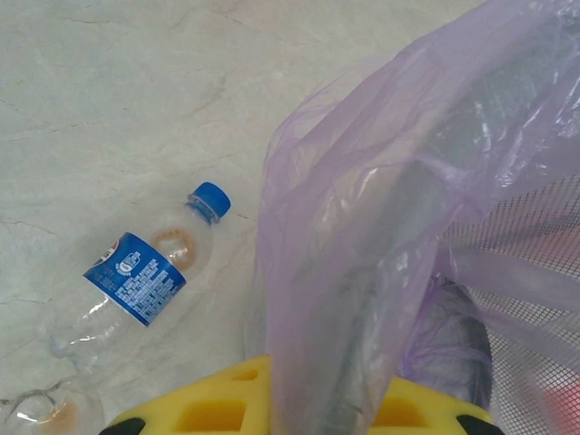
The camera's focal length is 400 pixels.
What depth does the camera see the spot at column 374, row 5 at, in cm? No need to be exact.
around 45 centimeters

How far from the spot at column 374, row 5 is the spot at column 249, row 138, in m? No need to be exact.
around 0.23 meters

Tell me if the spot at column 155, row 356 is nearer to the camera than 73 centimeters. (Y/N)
Y

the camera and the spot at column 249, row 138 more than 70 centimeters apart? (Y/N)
N

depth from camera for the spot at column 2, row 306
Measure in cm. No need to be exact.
around 28 centimeters

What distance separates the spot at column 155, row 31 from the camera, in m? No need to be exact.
around 0.37 meters

